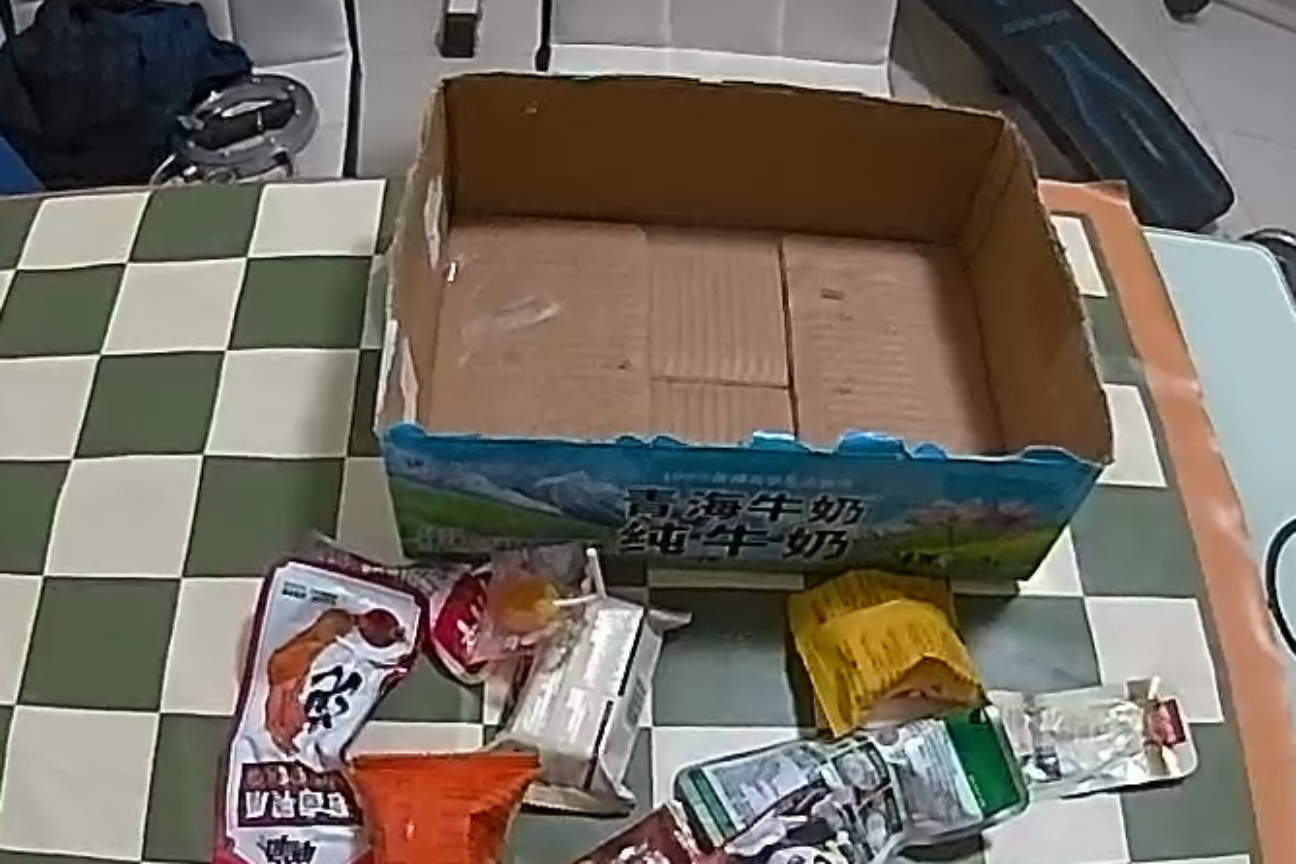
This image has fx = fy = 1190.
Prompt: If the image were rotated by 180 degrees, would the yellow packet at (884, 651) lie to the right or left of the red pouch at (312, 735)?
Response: left

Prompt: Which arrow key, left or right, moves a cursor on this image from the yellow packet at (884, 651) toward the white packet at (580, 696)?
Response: left

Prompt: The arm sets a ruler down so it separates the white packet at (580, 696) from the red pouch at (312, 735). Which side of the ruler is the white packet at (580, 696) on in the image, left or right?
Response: right

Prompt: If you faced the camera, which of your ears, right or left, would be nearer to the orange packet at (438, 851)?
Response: right

